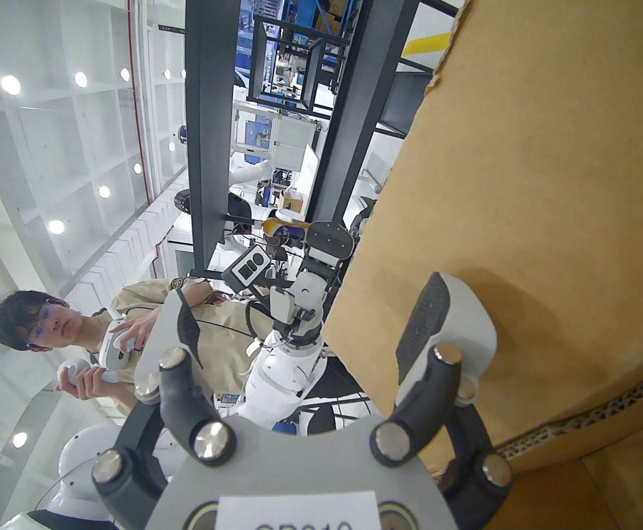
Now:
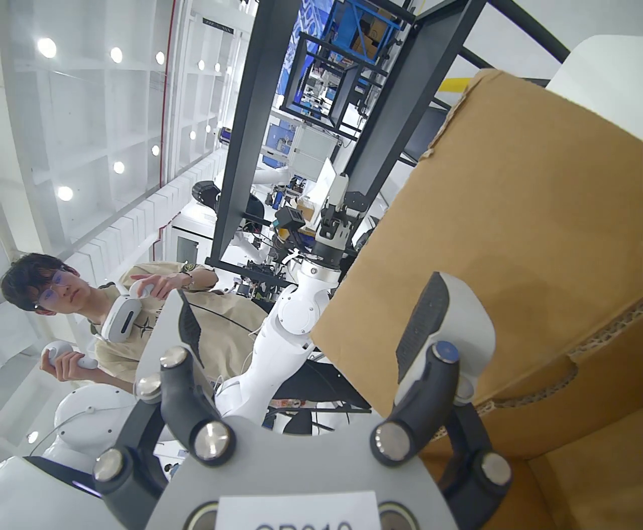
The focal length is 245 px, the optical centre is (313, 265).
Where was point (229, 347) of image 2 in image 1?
[233, 358]
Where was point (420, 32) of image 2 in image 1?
out of view
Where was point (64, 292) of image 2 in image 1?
[53, 326]
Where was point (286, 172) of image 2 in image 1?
[266, 166]
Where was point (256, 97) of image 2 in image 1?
[207, 94]
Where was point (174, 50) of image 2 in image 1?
[137, 64]
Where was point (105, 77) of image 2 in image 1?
[74, 104]
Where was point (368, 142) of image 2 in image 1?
[342, 120]
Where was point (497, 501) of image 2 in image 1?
on the gripper
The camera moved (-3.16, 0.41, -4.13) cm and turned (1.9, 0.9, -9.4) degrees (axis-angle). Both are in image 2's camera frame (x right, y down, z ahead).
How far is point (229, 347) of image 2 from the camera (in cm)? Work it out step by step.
Match in image 1: (233, 358)
Lens distortion: small
With the camera's turn undone = (233, 358) rotated by (-1.9, -0.9, 9.4) degrees = (213, 353)
Disparity in x = 213 − 229 = -16 px
Pixels from centre = 213 − 313 = -100 px
Depth = (focal length × move right − pixels from centre × move ahead) ÷ disparity = (245 × (-3.16) − (-100) × (-4.13)) ÷ (-16) = (-774.2 − 413) ÷ (-16) = -1187.2 ÷ (-16) = 74.2 cm
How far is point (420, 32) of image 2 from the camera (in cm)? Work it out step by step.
Match in image 1: out of view, so can't triangulate
Depth ≈ 54.3 cm
